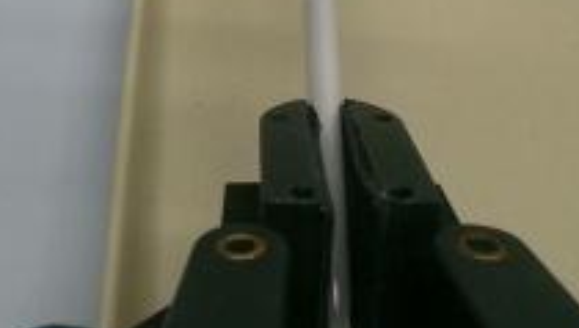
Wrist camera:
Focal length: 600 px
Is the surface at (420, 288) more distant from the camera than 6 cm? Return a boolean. true
